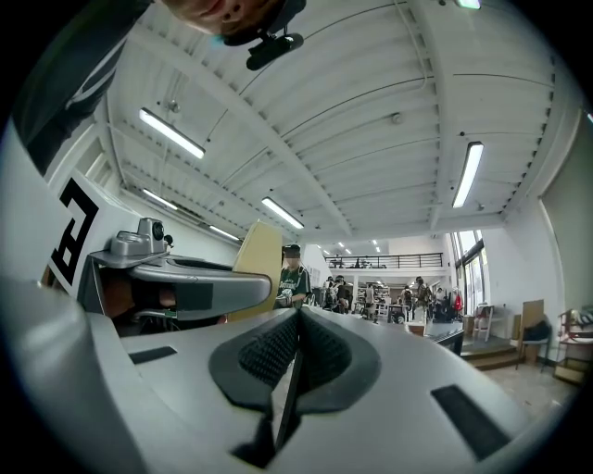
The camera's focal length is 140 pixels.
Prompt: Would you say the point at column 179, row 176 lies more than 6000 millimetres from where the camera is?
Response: No.

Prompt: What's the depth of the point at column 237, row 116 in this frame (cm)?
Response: From the lens, the point at column 237, row 116 is about 144.1 centimetres away.

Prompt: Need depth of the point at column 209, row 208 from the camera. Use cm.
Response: The point at column 209, row 208 appears at a camera distance of 442.8 centimetres.

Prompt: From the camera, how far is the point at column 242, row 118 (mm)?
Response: The estimated depth of the point at column 242, row 118 from the camera is 1471 millimetres.

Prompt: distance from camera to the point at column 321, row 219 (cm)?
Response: The z-distance from the camera to the point at column 321, row 219 is 384.4 centimetres.

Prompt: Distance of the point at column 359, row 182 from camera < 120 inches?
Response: Yes.

